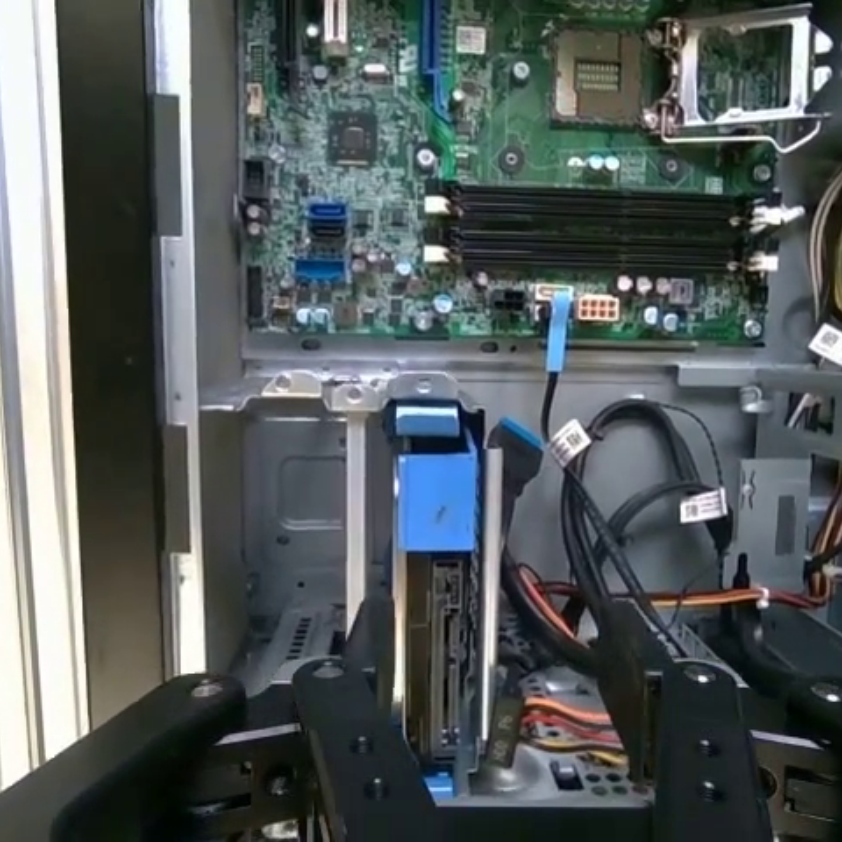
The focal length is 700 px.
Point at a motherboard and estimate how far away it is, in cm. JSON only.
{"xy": [456, 162], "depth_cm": 31.1}
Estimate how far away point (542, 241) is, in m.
0.313
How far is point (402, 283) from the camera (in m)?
0.317
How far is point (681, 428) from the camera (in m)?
0.346
